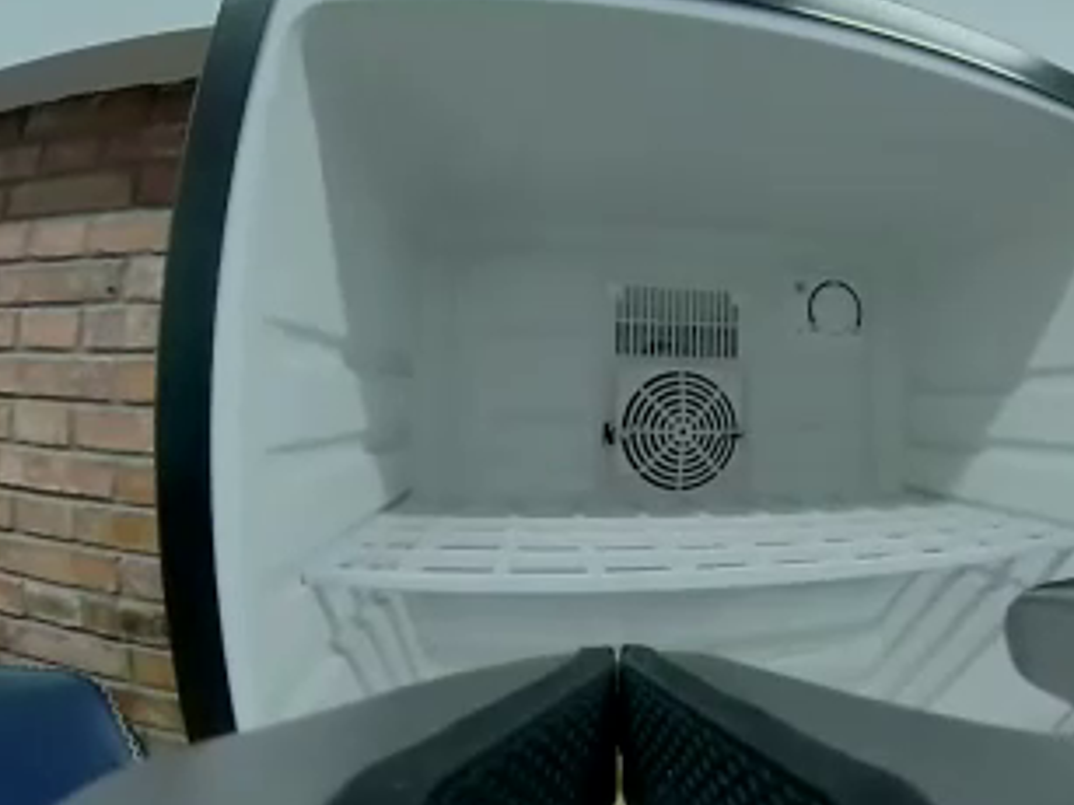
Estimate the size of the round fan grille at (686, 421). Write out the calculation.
True span ~ 8.1 cm
Edge pixels: (636, 472), (718, 390)
Span in the image = sqrt((718 - 636)**2 + (472 - 390)**2) = 116 px
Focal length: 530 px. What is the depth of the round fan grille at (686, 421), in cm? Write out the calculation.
Distance from the camera = focal length * true span / span in the image = 530 * 8.1 / 116 = 37.0 cm
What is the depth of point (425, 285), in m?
0.332
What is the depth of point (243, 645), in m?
0.134
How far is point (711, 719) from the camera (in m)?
0.075
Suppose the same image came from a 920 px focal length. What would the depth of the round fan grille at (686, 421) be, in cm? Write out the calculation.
Distance from the camera = focal length * true span / span in the image = 920 * 8.1 / 116 = 64.2 cm
